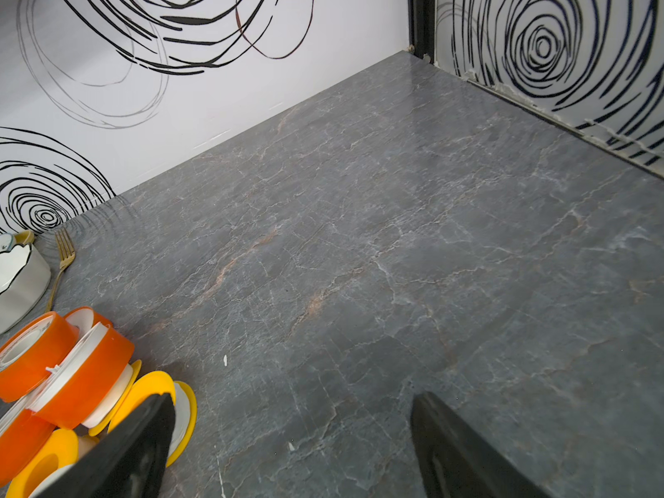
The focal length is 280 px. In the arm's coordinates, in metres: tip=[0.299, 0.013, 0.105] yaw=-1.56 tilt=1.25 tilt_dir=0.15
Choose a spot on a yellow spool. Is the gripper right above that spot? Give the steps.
Yellow spool: pixel (64, 448)
Going straight down, the gripper lands at: (357, 458)
Offset right in the picture ≈ -0.212 m
Offset up in the picture ≈ 0.011 m
Picture right, in the arm's axes = (cos(yaw), sin(yaw)) = (cos(-1.56), sin(-1.56)) = (0.011, -1.000)
Picture up, in the arm's axes = (-sin(yaw), cos(yaw)) = (1.000, 0.011)
Move = offset right * picture right + offset up * picture up = -0.212 * (0.011, -1.000) + 0.011 * (1.000, 0.011) = (0.009, 0.212) m
Target = tip + move = (0.299, 0.013) + (0.009, 0.212) = (0.308, 0.225) m
Length of the move = sqrt(0.009^2 + 0.212^2) = 0.212 m
Lined up (within 0.02 m)? 0.212 >= 0.02, so no
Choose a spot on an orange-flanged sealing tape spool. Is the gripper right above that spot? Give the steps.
Orange-flanged sealing tape spool: pixel (12, 374)
Going straight down, the gripper lands at: (357, 458)
Offset right in the picture ≈ -0.259 m
Offset up in the picture ≈ 0.056 m
Picture right, in the arm's axes = (cos(yaw), sin(yaw)) = (cos(-1.56), sin(-1.56)) = (0.011, -1.000)
Picture up, in the arm's axes = (-sin(yaw), cos(yaw)) = (1.000, 0.011)
Move = offset right * picture right + offset up * picture up = -0.259 * (0.011, -1.000) + 0.056 * (1.000, 0.011) = (0.053, 0.260) m
Target = tip + move = (0.299, 0.013) + (0.053, 0.260) = (0.352, 0.273) m
Length of the move = sqrt(0.053^2 + 0.260^2) = 0.265 m
Lined up (within 0.02 m)? 0.265 >= 0.02, so no
